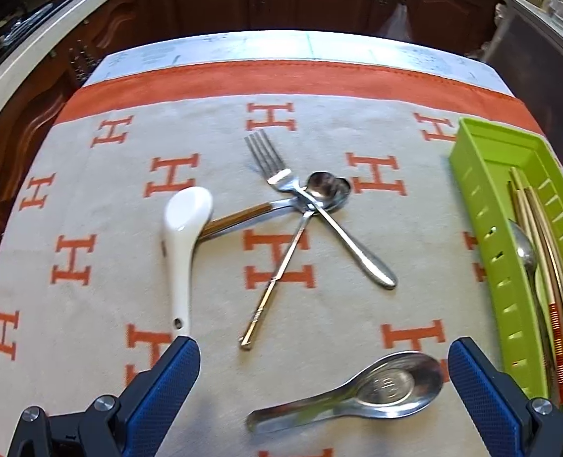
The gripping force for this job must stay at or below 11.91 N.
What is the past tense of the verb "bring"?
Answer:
Brought
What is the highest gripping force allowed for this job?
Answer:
11.91 N
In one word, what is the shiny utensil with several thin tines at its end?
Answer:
Fork
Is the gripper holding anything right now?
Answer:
No, its fingers are open with nothing between them in their grip.
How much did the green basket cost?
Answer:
Can't tell from the photo.
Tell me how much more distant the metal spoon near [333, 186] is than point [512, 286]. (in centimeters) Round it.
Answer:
6 cm
